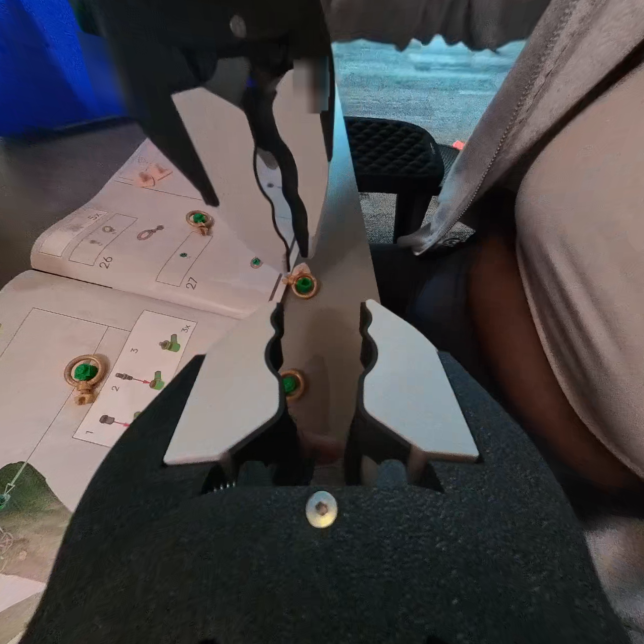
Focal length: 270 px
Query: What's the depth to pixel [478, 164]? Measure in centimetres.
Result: Somewhere near 23.4 centimetres.
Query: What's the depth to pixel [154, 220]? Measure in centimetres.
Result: Somewhere near 21.1 centimetres.
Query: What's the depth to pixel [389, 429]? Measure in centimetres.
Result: Somewhere near 6.8 centimetres.
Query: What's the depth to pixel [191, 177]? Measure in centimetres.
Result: Somewhere near 11.6 centimetres.
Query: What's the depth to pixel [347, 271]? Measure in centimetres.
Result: Somewhere near 20.1 centimetres.
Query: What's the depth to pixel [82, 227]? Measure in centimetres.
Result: Somewhere near 20.0 centimetres.
